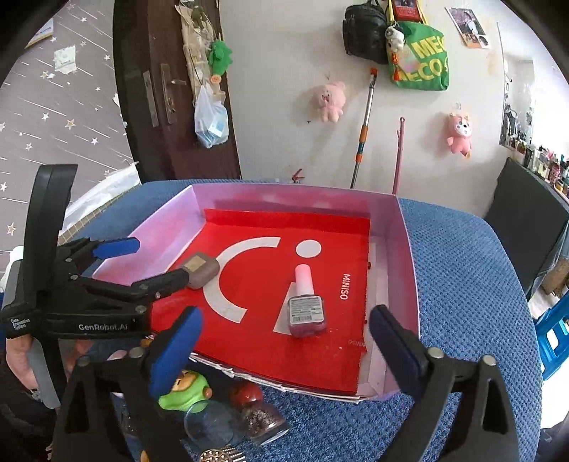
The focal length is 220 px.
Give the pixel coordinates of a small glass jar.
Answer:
(261, 419)

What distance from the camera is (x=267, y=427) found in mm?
111

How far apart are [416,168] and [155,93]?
1.345 m

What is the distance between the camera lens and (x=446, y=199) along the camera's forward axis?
3.542 ft

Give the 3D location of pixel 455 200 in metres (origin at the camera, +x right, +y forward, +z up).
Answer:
(1.076, 1.054, 0.298)

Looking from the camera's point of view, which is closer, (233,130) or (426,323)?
(426,323)

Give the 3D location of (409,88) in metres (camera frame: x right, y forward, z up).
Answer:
(0.623, 0.744, 0.799)

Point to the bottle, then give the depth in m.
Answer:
(306,309), 0.189 m

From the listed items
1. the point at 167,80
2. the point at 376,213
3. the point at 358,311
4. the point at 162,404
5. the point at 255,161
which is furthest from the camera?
the point at 255,161

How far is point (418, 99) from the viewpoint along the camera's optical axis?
80.4cm

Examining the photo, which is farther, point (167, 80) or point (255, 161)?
point (255, 161)

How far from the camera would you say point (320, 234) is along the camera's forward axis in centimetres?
29.7

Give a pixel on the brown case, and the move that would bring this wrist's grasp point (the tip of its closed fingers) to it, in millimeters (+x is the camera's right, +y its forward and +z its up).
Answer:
(200, 270), offset (-102, 116, 9)

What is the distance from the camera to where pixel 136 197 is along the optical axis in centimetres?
52.1

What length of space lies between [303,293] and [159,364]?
0.534 ft

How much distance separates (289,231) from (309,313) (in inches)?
5.86

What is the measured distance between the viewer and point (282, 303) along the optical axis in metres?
0.225

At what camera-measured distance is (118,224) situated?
408mm

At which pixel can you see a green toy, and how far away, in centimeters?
(185, 389), 12.7 centimeters

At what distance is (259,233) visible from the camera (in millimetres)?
316

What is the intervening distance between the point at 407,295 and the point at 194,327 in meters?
0.150
